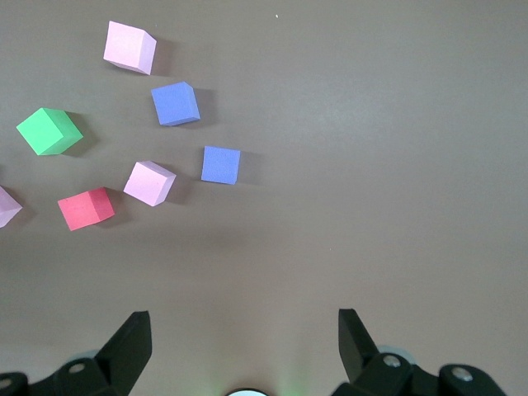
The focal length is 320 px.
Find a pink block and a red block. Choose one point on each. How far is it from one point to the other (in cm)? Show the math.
Pink block: at (130, 47), depth ≈ 53.0 cm
Red block: at (88, 208), depth ≈ 57.9 cm
Difference across the image ≈ 28.8 cm
Depth difference = 57.9 - 53.0 = 4.9 cm
Straight-line distance = √(difference across the image² + depth difference²) = √(28.8² + 4.9²) = 29.2 cm
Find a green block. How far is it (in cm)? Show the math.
Location: (48, 131)
Edges: (30, 145), (69, 117)
Apparent size = √((69 - 30)² + (145 - 117)²) = 48 px
Actual size ≈ 8.5 cm
Distance from the camera = focal length × actual size / apparent size = 320 × 8.5 / 48 = 56.7 cm
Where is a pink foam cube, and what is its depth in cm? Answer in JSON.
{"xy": [10, 206], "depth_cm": 61.7}
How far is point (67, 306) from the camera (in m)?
0.678
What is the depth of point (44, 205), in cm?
63.9
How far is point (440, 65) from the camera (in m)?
0.586
